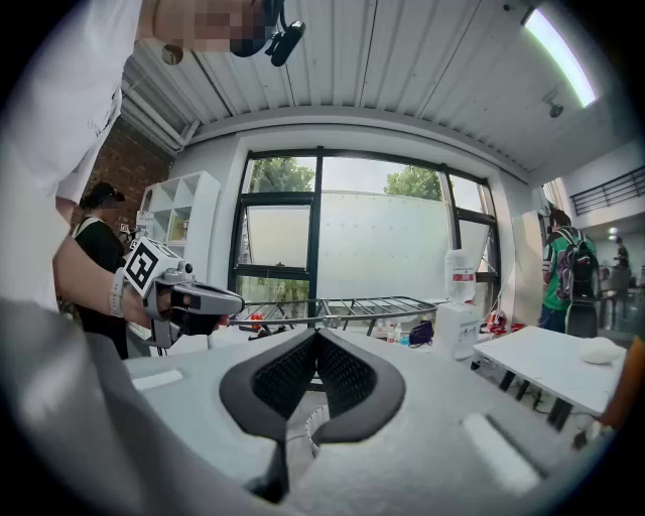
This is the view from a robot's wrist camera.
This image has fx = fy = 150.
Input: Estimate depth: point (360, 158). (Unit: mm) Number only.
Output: 1636
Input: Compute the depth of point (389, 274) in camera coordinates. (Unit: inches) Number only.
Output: 60.3
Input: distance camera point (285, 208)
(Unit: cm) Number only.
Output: 169.4
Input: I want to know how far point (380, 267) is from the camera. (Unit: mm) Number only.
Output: 1543
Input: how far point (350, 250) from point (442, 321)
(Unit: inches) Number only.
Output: 43.5
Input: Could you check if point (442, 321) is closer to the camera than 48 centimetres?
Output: no
